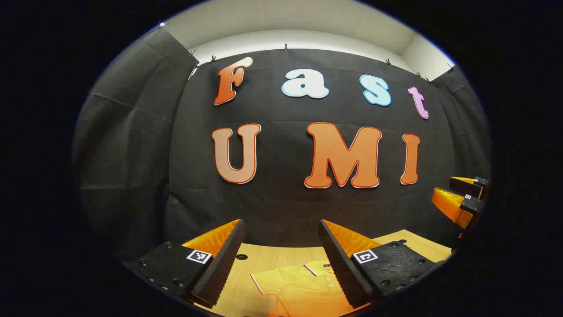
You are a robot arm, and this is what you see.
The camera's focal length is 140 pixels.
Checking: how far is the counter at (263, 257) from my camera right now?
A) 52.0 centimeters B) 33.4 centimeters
A) 52.0 centimeters
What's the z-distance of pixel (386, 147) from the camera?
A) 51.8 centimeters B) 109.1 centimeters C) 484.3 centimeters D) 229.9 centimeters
A) 51.8 centimeters
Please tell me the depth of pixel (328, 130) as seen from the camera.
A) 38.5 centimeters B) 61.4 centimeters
B) 61.4 centimeters
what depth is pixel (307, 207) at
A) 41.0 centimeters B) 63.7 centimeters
B) 63.7 centimeters
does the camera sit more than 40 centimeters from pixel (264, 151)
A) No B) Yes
B) Yes
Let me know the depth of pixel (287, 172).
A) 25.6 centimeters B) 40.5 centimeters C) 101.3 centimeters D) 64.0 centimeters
D) 64.0 centimeters
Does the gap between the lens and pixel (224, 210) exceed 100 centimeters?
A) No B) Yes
A) No
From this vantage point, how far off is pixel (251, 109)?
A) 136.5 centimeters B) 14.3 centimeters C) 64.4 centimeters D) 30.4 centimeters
C) 64.4 centimeters
